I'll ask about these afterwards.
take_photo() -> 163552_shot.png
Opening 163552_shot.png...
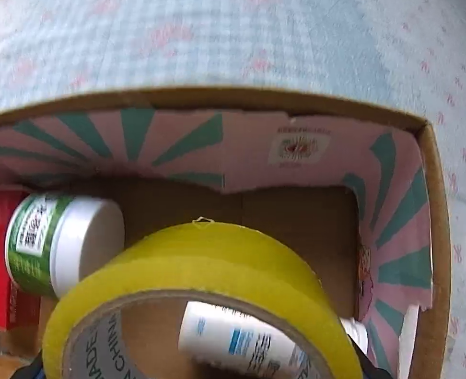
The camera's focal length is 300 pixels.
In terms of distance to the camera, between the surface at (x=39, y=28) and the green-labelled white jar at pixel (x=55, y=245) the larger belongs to the surface at (x=39, y=28).
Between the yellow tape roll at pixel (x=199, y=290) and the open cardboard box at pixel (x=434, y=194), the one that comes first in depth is the yellow tape roll.
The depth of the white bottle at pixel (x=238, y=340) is 134 mm.
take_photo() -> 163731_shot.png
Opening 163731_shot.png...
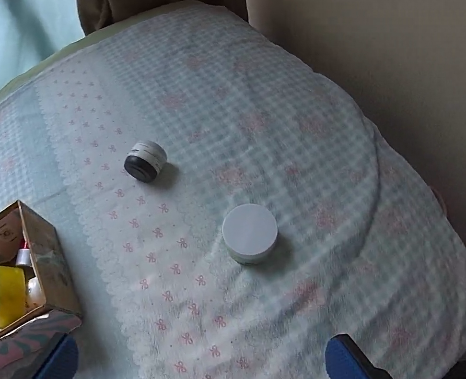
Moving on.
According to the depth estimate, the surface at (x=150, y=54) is 603 mm from the camera.
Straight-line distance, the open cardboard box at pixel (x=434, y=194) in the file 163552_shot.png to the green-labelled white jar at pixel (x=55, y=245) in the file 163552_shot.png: 186 mm.
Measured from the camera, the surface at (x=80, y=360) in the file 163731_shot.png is 311 mm away.
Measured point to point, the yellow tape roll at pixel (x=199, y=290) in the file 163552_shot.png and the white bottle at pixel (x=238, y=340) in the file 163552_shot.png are 93 mm apart.
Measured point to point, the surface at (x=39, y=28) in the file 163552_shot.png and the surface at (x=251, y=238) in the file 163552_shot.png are 379 mm apart.
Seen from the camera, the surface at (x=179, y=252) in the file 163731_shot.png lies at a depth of 388 mm.
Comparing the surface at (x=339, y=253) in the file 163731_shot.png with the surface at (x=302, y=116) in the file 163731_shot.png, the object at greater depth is the surface at (x=302, y=116) in the file 163731_shot.png.
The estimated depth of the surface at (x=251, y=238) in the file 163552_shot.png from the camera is 86 mm.
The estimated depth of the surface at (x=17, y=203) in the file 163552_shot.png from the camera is 164 mm.
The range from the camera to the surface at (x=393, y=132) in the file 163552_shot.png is 125 mm.
